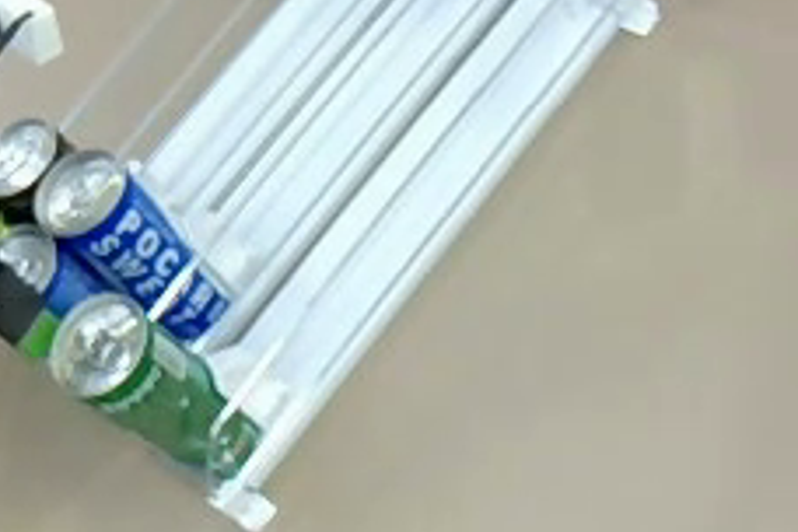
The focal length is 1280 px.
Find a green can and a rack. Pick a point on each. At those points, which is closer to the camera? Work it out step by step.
Green can: pixel (113, 362), depth ≈ 58.2 cm
Rack: pixel (323, 110), depth ≈ 77.5 cm
Depths: 58.2 < 77.5
Closer: green can
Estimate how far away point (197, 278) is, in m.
0.701
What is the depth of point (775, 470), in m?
0.599
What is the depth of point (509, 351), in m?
0.672
